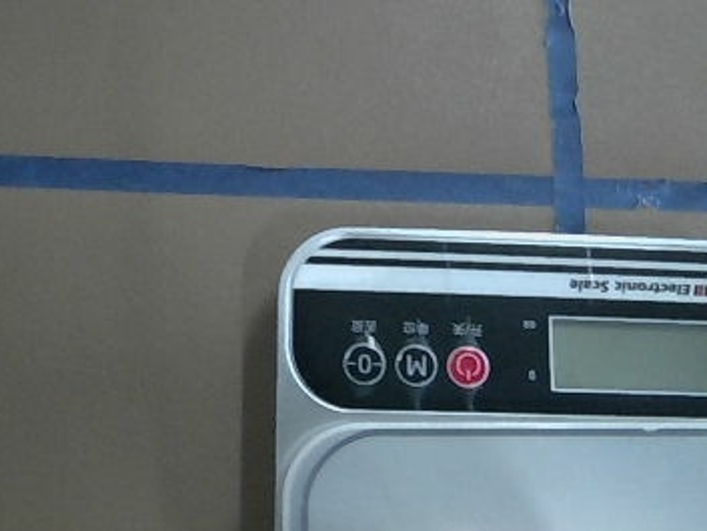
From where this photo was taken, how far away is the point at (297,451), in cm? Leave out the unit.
25.4

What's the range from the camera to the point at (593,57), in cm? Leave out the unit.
31.2

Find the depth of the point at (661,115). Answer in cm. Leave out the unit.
31.2

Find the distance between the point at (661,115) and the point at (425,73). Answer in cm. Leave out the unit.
7.8

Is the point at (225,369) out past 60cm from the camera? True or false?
false

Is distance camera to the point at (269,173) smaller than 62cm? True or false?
true

